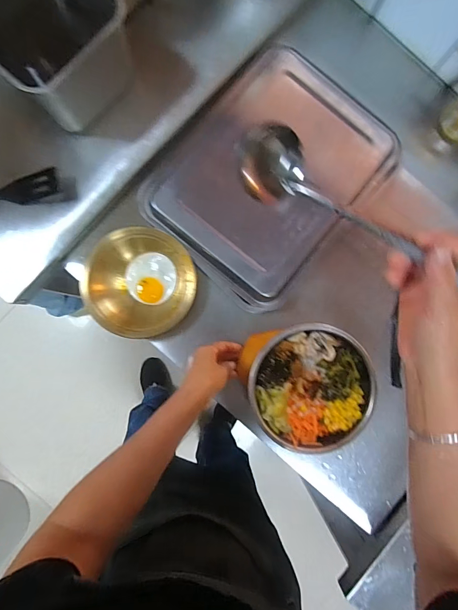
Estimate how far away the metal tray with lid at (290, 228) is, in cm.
58.0
